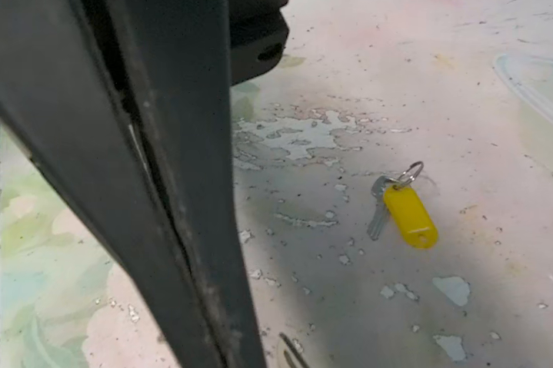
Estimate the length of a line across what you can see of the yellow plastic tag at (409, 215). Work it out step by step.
Actual size: about 4.5 cm
Opposite edges: (392, 185), (428, 247)
Size in pixels = sqrt((428 - 392)^2 + (247 - 185)^2) = 72 px
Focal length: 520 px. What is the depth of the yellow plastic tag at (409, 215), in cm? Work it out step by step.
Depth = focal length * actual size / size in pixels = 520 * 4.5 / 72 = 32.5 cm
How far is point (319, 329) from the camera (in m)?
0.280
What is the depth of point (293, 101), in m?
0.419
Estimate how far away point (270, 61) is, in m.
0.125
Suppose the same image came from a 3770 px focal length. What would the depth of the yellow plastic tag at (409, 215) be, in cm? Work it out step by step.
Depth = focal length * actual size / size in pixels = 3770 * 4.5 / 72 = 235.6 cm
